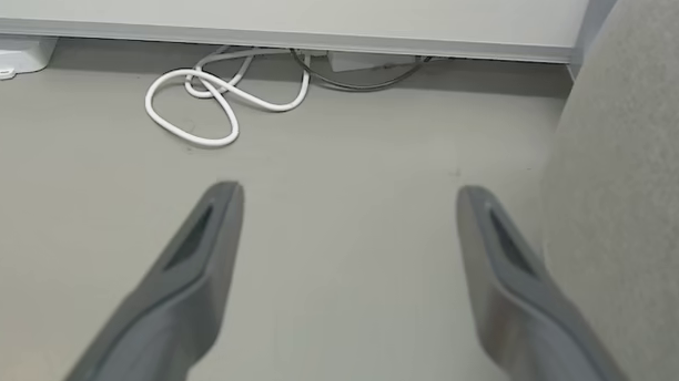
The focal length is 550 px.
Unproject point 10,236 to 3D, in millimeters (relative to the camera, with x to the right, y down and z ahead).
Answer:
(-310, 43, 513)

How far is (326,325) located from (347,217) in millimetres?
117

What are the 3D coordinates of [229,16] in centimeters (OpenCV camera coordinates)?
(-12.5, -19.6, 60.5)

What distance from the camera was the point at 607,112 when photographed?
0.849 ft

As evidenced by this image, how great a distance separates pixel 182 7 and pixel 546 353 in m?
0.62

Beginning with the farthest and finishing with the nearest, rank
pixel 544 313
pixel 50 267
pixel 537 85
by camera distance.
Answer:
pixel 537 85 > pixel 50 267 > pixel 544 313

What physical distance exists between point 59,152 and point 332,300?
0.35 meters

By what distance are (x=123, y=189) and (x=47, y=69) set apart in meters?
0.28

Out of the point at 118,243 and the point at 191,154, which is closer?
the point at 118,243

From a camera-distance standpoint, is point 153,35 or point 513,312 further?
point 153,35

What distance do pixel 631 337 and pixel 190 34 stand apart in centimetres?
56.5

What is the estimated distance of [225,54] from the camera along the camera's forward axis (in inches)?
27.73

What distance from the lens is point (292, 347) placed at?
43.4cm

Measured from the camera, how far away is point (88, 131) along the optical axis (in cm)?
61.9

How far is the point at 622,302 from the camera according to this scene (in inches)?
8.24

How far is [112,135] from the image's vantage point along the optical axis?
0.61m

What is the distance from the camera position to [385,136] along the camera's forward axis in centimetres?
60.7

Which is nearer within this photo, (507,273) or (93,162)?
(507,273)

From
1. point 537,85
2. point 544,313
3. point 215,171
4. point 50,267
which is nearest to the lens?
point 544,313

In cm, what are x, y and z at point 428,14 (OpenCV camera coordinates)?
(9.5, -19.0, 57.6)

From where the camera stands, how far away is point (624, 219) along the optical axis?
22.1 centimetres

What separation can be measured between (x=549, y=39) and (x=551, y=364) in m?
0.58

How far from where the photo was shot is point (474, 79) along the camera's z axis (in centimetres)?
68.1
